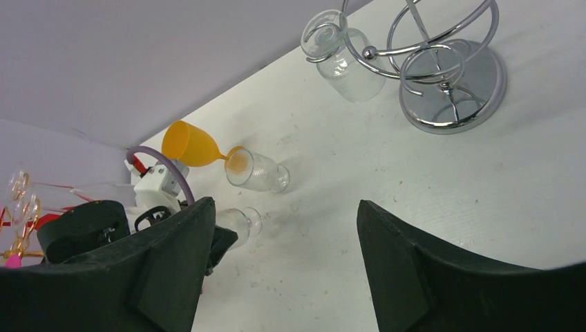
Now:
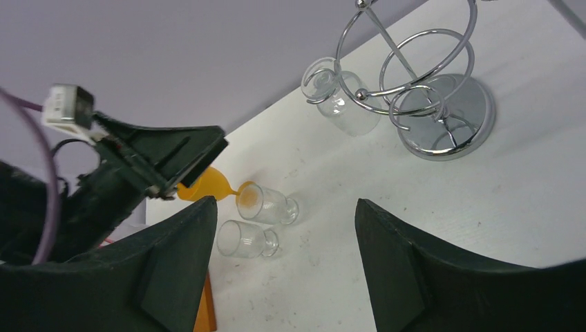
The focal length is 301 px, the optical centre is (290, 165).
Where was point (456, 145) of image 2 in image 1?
[459, 119]
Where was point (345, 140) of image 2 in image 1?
[342, 107]
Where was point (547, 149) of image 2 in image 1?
[557, 128]
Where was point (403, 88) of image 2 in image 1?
[417, 47]
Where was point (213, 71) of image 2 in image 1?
[203, 23]
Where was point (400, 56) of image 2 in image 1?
[415, 12]
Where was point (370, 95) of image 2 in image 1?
[378, 55]
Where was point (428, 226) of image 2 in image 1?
[423, 201]
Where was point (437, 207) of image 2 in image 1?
[434, 182]
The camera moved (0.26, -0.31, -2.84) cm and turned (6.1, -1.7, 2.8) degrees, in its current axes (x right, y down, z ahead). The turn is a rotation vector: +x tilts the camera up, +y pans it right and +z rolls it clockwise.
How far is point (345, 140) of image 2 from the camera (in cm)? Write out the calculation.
Match in image 1: (342, 107)
Lens distortion: small
Corrected for the turn = (342, 107) rotated by (-6.1, 1.7, -2.8) degrees = (348, 137)
Parallax in x = 348 - 345 = 3 px, too small to triangulate
Estimated depth: about 60.1 cm
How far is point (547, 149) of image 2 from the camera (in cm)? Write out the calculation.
Match in image 1: (557, 128)
Lens distortion: small
Corrected for the turn = (557, 128) rotated by (-6.1, 1.7, -2.8) degrees = (569, 146)
Parallax in x = 569 - 547 = 22 px
Pixels from centre = 569 - 290 = 279 px
Depth = (focal length * move right - pixels from centre * move ahead) / parallax = (301 * 0.26 - 279 * (-2.84)) / 22 = (78.26 - (-792.36)) / 22 = 870.62 / 22 = 39.6 cm
